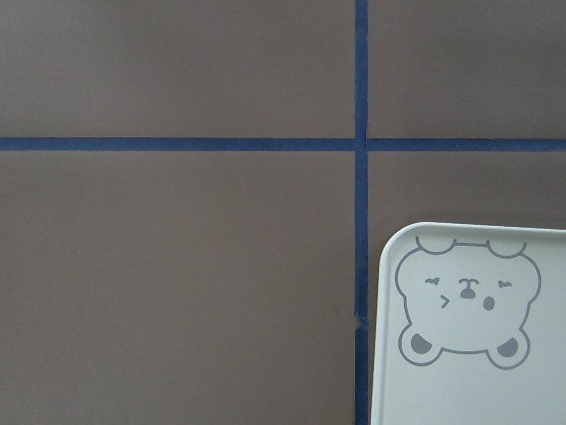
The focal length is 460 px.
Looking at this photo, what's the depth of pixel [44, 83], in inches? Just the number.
13.7
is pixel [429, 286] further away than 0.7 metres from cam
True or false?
false
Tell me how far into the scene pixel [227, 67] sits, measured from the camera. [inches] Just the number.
13.9
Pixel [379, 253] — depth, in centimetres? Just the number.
35.5
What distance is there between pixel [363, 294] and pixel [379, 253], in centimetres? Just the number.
3.3
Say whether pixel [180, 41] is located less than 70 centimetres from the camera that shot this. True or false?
true
